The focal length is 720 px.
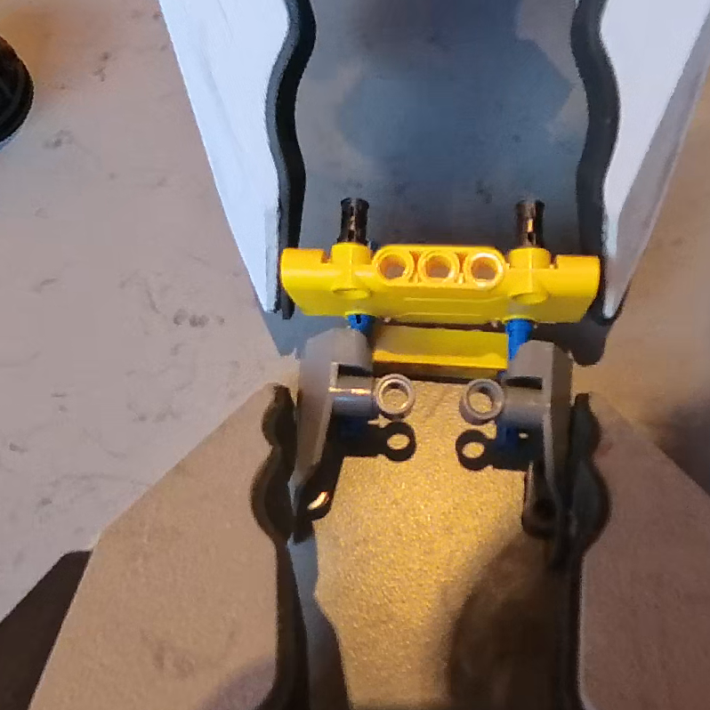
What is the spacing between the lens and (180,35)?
0.423 ft

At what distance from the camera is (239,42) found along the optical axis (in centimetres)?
12.7

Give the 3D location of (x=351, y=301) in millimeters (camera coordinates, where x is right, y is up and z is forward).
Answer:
(1, 9, 137)

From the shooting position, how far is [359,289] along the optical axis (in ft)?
0.43

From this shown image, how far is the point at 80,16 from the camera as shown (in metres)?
0.20

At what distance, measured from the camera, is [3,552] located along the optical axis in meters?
0.15

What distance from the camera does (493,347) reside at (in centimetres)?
14.5

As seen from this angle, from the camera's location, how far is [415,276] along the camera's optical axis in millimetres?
130

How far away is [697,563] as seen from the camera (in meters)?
0.08

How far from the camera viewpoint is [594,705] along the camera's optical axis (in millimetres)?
65
